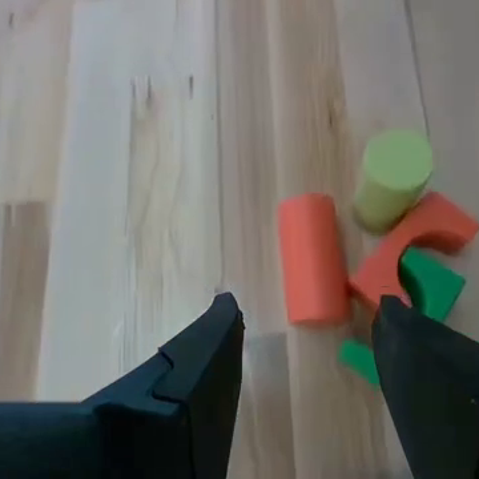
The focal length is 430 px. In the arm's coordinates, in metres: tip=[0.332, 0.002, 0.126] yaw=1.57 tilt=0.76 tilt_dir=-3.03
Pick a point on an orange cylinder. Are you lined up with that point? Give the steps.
Orange cylinder: at (312, 260)
Where the gripper would land if lowered straight down: (314, 372)
Gap right in the image ≈ 0.002 m
Gap up in the image ≈ 0.047 m
Image right, in the arm's axes = (cos(yaw), sin(yaw)) = (cos(1.57), sin(1.57)) = (0.001, 1.000)
Image up, in the arm's axes = (-sin(yaw), cos(yaw)) = (-1.000, 0.001)
Move = gap right × image right + gap up × image up = 0.002 × (0.001, 1.000) + 0.047 × (-1.000, 0.001) = (-0.047, 0.002) m
New position = tip + move = (0.332, 0.002) + (-0.047, 0.002) = (0.285, 0.004) m
Distance to move = √((-0.047)² + 0.002²) = 0.047 m
Lined up (within 0.02 m)? 0.047 ≥ 0.02, so no
